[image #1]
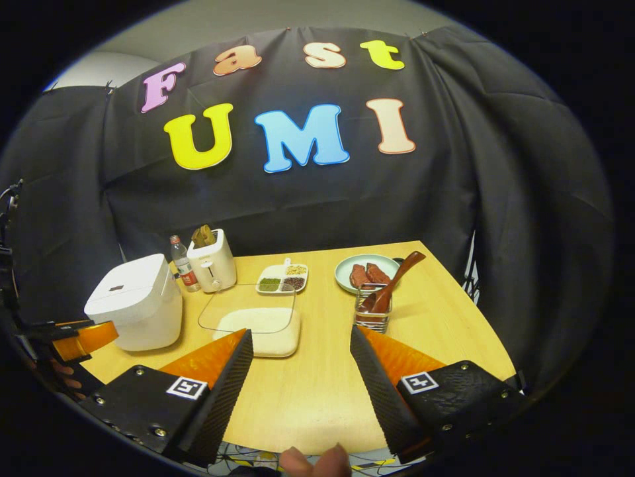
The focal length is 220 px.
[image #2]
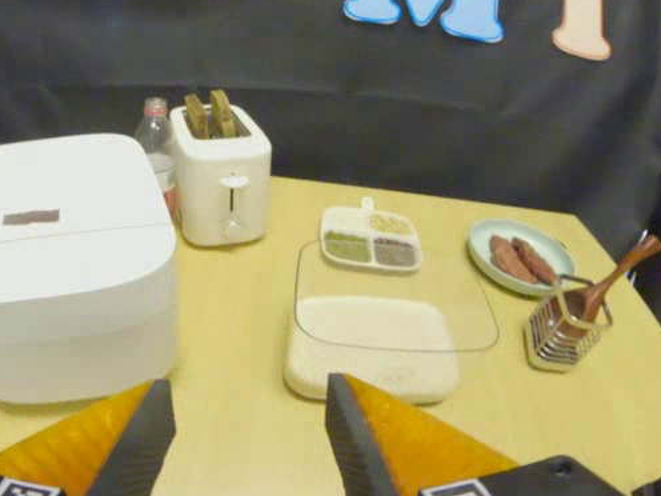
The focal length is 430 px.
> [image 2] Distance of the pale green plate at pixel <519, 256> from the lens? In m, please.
0.702 meters or so.
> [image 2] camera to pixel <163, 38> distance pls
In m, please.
It's about 0.727 meters away.
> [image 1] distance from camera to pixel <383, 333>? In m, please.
Depth: 0.401 meters.
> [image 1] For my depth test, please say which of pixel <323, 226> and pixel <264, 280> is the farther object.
Probably pixel <323, 226>.
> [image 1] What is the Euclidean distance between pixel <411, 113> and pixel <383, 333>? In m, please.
Looks like 0.934 meters.
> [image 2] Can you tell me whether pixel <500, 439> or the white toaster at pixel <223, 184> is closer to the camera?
Going with pixel <500, 439>.
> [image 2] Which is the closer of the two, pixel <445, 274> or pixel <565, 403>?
Going with pixel <565, 403>.
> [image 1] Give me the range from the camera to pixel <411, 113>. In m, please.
0.706 meters or so.
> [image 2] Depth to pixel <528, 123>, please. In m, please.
About 0.907 meters from the camera.
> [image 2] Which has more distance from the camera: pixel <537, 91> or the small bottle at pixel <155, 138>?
Pixel <537, 91> is further away.
